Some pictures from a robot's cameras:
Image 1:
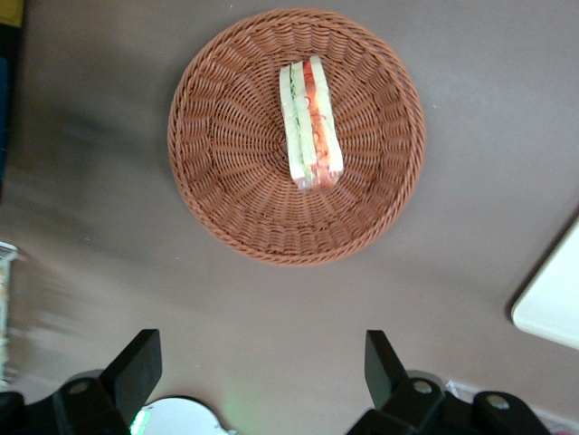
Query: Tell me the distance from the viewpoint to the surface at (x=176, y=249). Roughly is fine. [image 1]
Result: roughly 519 mm
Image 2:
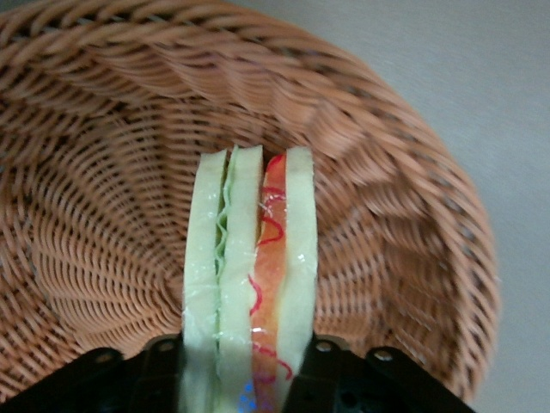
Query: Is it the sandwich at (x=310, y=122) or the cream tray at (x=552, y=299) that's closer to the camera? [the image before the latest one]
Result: the sandwich
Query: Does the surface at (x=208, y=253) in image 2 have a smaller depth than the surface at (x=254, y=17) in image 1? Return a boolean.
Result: true
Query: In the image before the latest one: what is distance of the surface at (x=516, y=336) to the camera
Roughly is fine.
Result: roughly 555 mm
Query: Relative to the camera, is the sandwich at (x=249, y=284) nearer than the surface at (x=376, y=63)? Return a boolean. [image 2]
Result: true
